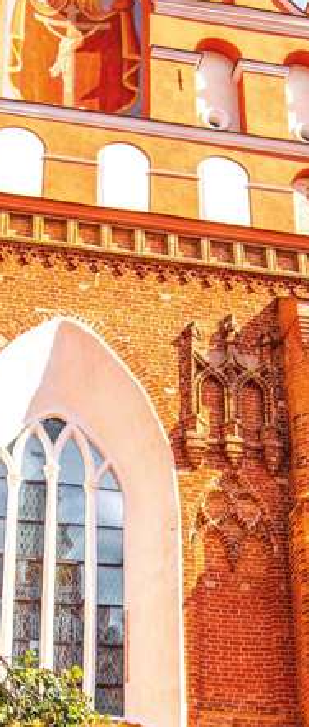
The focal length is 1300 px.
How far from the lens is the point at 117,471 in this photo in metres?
13.9

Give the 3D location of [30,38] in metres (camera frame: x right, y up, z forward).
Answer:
(-1.59, 4.11, 17.02)

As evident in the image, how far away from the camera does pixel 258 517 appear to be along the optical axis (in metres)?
13.2

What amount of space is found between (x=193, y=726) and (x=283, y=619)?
4.84 feet

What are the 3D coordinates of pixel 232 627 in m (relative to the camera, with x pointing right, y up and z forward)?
(0.77, -2.57, 12.53)

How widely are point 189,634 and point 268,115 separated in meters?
7.26

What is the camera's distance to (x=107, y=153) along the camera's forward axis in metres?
15.7

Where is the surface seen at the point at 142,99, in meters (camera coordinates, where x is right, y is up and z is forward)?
(-0.16, 3.27, 16.65)

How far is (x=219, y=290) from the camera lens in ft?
48.2

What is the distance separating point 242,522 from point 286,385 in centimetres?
172

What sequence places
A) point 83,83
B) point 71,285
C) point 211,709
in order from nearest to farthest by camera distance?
1. point 211,709
2. point 71,285
3. point 83,83

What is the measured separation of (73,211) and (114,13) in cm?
402

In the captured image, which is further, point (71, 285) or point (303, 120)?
point (303, 120)

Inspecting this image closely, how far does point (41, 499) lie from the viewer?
44.1 ft

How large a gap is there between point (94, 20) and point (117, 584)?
7.97 meters

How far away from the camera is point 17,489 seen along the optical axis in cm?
1344

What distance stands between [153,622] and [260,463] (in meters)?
2.08

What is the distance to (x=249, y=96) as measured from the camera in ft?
55.2

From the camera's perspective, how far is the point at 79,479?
13717 millimetres

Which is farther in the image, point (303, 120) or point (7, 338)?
point (303, 120)

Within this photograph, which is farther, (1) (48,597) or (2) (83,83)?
(2) (83,83)

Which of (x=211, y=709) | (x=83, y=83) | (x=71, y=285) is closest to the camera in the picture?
(x=211, y=709)

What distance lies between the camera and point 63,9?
17.5 metres
